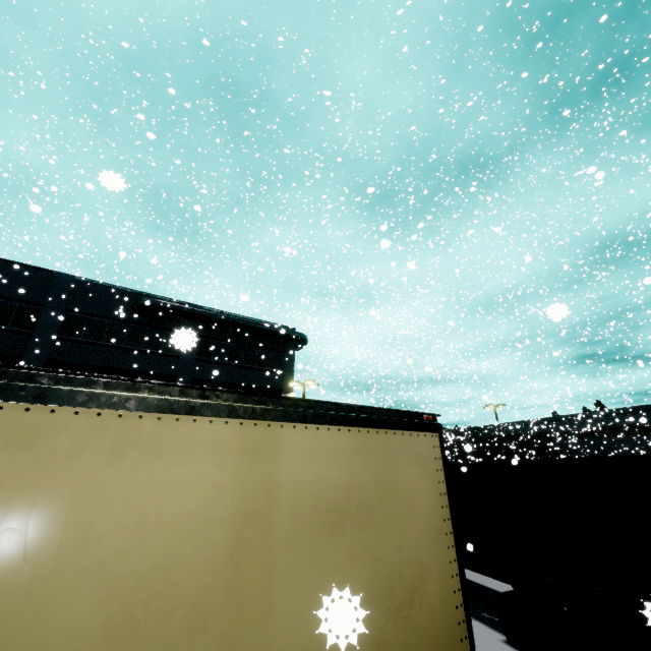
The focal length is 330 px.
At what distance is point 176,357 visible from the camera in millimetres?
22781

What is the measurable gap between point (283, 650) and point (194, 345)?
2173 mm

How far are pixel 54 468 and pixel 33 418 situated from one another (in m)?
0.32

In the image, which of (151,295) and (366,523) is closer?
(366,523)

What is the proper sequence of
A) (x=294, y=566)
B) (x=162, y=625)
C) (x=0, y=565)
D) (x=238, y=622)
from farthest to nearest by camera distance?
(x=294, y=566) > (x=238, y=622) > (x=162, y=625) > (x=0, y=565)

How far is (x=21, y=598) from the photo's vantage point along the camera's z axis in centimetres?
168

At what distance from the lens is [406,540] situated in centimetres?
307

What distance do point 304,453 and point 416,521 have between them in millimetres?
1417

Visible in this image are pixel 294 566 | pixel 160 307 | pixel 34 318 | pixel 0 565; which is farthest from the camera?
pixel 160 307

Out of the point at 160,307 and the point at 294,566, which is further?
the point at 160,307

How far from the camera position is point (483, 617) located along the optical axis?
8273mm

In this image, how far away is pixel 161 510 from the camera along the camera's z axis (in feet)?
6.99

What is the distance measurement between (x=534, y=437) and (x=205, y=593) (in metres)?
56.3

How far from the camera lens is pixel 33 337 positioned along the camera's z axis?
18.7m

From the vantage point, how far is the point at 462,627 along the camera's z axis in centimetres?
308

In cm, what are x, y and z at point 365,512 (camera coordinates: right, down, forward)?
(36, 169, 294)

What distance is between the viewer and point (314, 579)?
250 cm

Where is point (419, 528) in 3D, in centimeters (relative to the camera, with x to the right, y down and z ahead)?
(93, 200, 321)

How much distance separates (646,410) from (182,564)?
2415 inches

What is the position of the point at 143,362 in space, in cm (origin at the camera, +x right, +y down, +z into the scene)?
(-1201, 246, 2153)

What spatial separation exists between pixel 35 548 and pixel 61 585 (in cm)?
25

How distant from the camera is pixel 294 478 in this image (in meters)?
2.69

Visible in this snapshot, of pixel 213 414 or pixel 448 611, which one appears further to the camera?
pixel 448 611
